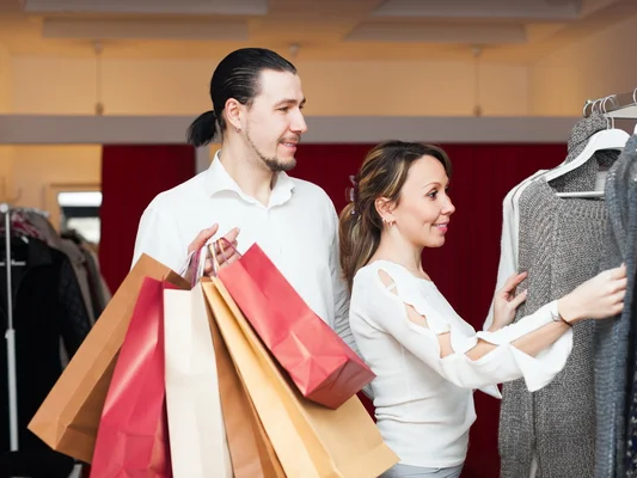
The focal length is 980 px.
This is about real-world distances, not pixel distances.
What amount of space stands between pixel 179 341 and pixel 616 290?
749 mm

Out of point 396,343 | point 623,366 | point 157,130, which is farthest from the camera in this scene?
point 157,130

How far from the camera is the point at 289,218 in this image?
2.38 metres

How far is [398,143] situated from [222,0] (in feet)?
11.5

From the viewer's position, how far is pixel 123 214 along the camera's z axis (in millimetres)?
5689

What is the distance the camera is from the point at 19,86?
23.5 ft

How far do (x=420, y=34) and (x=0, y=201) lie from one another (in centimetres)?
303

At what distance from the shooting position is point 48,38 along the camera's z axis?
6215mm

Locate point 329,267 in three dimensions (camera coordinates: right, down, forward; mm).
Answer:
(27, 70, 2424)

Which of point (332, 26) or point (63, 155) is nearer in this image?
point (332, 26)

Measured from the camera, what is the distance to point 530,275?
2176mm

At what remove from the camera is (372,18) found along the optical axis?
19.0ft

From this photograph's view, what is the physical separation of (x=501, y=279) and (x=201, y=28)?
13.9ft

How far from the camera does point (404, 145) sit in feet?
7.39

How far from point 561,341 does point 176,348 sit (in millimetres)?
691

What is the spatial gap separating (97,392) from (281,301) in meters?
0.38

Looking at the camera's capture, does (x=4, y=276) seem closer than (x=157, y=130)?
Yes

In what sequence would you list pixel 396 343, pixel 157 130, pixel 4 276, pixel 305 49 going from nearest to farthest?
pixel 396 343 → pixel 4 276 → pixel 157 130 → pixel 305 49

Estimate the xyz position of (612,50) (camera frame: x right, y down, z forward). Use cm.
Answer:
(181, -116, 604)

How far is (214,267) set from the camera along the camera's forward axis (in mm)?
1814

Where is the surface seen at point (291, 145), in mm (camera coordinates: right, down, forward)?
(-64, -219, 2275)

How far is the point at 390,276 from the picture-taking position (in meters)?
2.08

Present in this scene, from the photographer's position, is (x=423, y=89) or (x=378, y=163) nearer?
(x=378, y=163)
